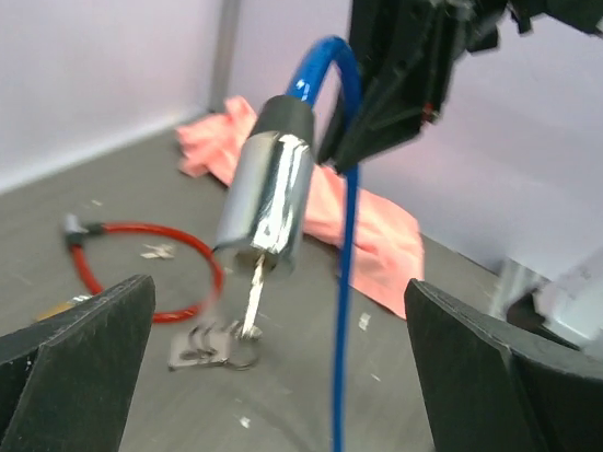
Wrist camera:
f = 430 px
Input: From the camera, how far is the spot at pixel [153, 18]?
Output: Approx. 30.0 inches
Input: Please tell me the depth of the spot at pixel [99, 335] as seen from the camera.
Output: Approx. 4.0 inches
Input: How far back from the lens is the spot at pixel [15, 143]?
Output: Approx. 25.6 inches
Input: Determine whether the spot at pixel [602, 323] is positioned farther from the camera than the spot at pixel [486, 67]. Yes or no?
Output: No
